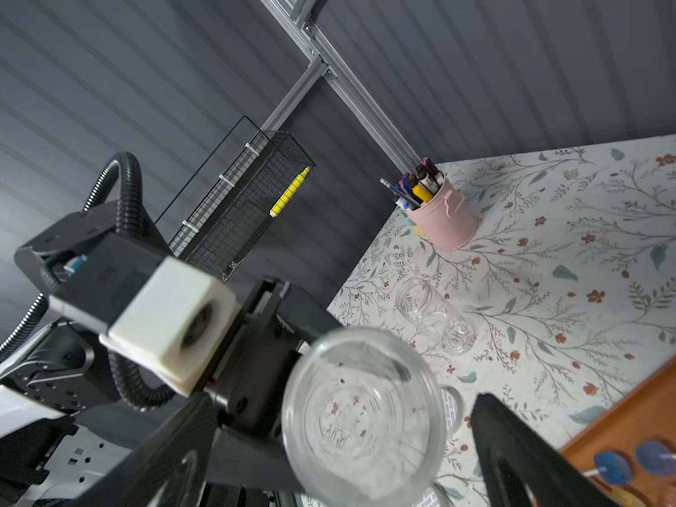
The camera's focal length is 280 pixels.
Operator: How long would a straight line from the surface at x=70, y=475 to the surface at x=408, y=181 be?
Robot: 60.4 cm
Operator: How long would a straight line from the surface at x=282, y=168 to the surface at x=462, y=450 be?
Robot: 61.4 cm
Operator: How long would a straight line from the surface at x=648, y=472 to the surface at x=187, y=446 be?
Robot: 34.6 cm
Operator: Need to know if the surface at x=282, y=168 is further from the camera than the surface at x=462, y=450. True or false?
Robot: true
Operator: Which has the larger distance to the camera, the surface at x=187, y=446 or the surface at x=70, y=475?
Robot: the surface at x=70, y=475
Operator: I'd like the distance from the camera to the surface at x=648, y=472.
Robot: 22.4 cm
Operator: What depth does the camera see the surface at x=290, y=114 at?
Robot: 69.3 cm
